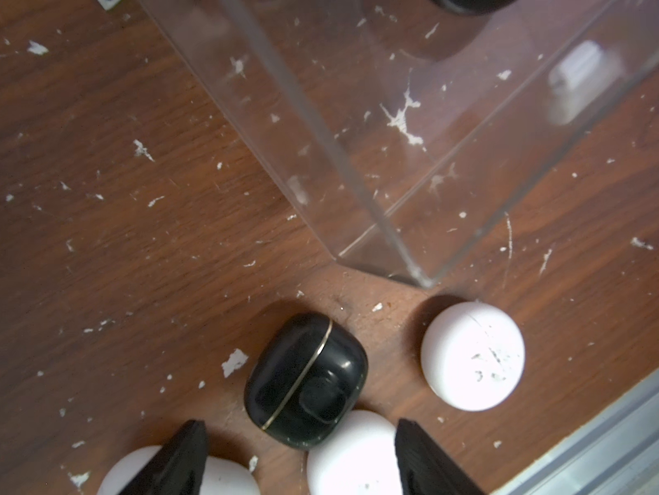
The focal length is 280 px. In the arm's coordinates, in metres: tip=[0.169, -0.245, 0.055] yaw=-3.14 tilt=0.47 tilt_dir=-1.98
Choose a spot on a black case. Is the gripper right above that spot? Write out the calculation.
Black case: at (307, 381)
Going straight down, the gripper lands at: (288, 393)
Gap right in the picture ≈ 0.007 m
Gap up in the picture ≈ 0.005 m
Picture right, in the arm's axes = (cos(yaw), sin(yaw)) = (cos(-3.14), sin(-3.14)) = (-1.000, -0.002)
Picture up, in the arm's axes = (-sin(yaw), cos(yaw)) = (0.002, -1.000)
Move = gap right × picture right + gap up × picture up = 0.007 × (-1.000, -0.002) + 0.005 × (0.002, -1.000) = (-0.007, -0.005) m
Goal = tip + move = (0.169, -0.245) + (-0.007, -0.005) = (0.162, -0.250) m
Distance to move = √((-0.007)² + (-0.005)²) = 0.009 m
Lined up (within 0.02 m)? 0.009 < 0.02, so yes
